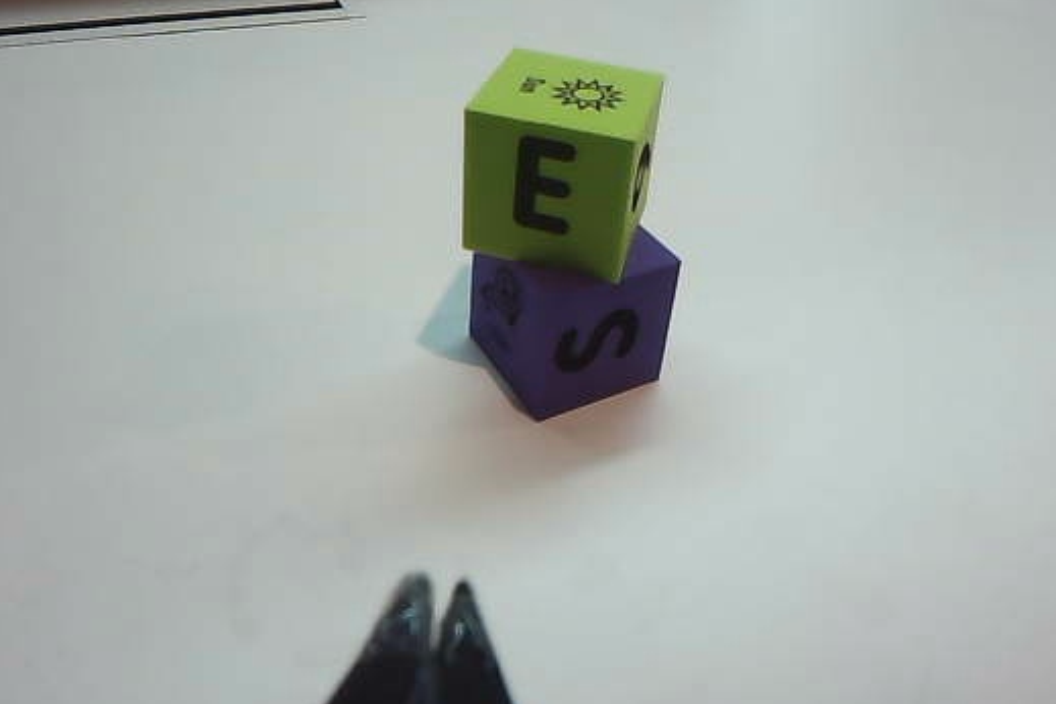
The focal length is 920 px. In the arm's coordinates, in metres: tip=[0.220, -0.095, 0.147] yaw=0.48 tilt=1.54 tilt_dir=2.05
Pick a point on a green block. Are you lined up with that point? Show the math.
Green block: pixel (562, 182)
Where the gripper would land, going straight down: below the picture
Gap right in the picture ≈ 0.018 m
Gap up in the picture ≈ 0.180 m
Picture right, in the arm's axes = (cos(yaw), sin(yaw)) = (cos(0.48), sin(0.48)) = (0.887, 0.462)
Picture up, in the arm's axes = (-sin(yaw), cos(yaw)) = (-0.462, 0.887)
Move = gap right · picture right + gap up · picture up = 0.018 · (0.887, 0.462) + 0.180 · (-0.462, 0.887) = (-0.067, 0.168) m
Target = tip + move = (0.220, -0.095) + (-0.067, 0.168) = (0.153, 0.073) m
Distance to move = √((-0.067)² + 0.168²) = 0.181 m
Lined up (within 0.02 m)? 0.181 ≥ 0.02, so no
